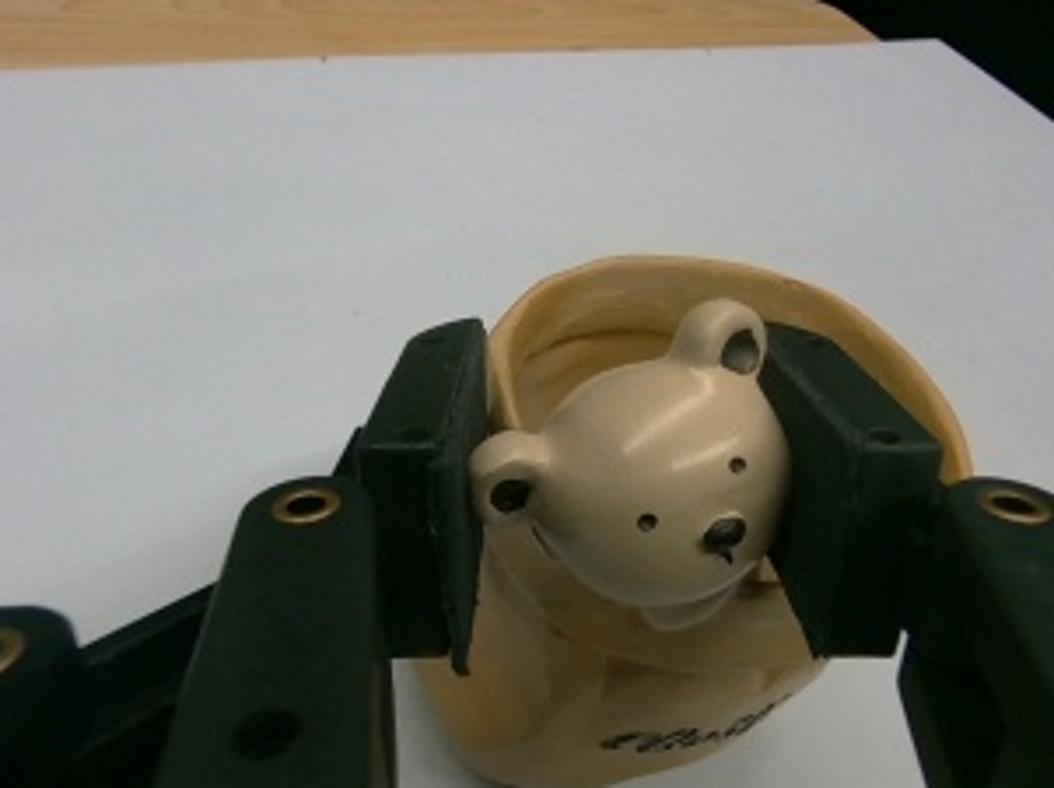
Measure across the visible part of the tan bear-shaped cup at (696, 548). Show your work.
Real size ≈ 8.7 cm
Edges: (647, 773), (759, 270)
Apparent size = √((759 - 647)² + (773 - 270)²) = 515 px
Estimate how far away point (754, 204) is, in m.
0.31
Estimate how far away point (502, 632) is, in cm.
10.5
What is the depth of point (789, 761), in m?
0.16
